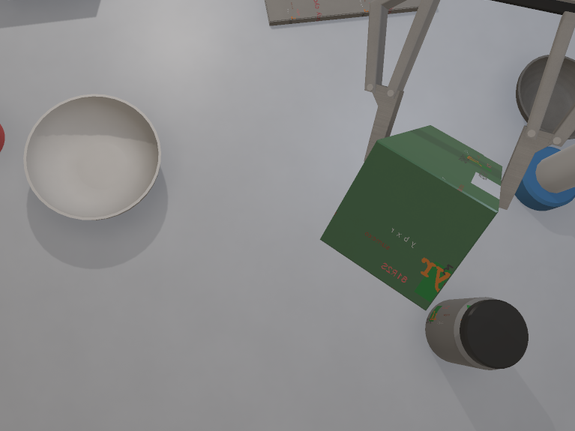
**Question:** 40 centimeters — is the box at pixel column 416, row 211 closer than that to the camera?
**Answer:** yes

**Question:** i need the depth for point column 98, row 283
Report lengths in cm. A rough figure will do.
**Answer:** 58 centimeters

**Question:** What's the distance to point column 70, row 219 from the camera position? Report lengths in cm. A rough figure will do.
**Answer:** 59 centimeters

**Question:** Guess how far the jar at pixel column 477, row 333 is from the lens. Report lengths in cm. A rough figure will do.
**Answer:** 51 centimeters

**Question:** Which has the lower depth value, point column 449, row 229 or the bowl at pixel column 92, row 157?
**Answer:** point column 449, row 229

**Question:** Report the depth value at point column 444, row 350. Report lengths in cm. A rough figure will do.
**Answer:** 56 centimeters

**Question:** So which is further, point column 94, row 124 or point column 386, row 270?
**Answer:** point column 94, row 124

